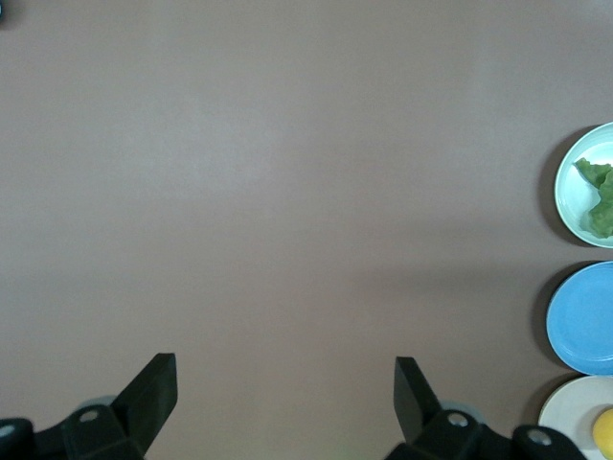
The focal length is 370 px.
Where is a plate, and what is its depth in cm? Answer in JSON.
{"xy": [579, 313], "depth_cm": 61.9}
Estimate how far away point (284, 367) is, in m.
0.659
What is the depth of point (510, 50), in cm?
57.6
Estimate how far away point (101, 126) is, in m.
0.617
